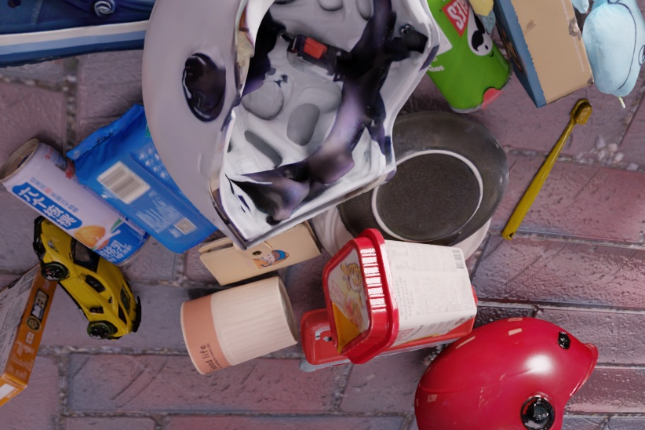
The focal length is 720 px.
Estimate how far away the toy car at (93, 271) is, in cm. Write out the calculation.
Edges: (38, 217), (129, 333)
True size ~ 14.6 cm
Apparent size = sqrt((129 - 38)**2 + (333 - 217)**2) = 147 px
Distance from the camera = focal length * true size / apparent size = 720 * 14.6 / 147 = 71.5 cm
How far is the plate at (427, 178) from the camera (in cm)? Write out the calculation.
Edges: (339, 205), (498, 205)
True size ~ 15.9 cm
Apparent size = 498 - 339 = 159 px
Distance from the camera = focal length * true size / apparent size = 720 * 15.9 / 159 = 72.0 cm
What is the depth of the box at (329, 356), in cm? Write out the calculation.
Edges: (303, 352), (474, 317)
True size ~ 20.4 cm
Apparent size = sqrt((474 - 303)**2 + (352 - 317)**2) = 175 px
Distance from the camera = focal length * true size / apparent size = 720 * 20.4 / 175 = 83.9 cm
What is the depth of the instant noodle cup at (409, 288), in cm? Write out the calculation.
Edges: (324, 296), (474, 297)
True size ~ 15.1 cm
Apparent size = sqrt((474 - 324)**2 + (297 - 296)**2) = 150 px
Distance from the camera = focal length * true size / apparent size = 720 * 15.1 / 150 = 72.5 cm
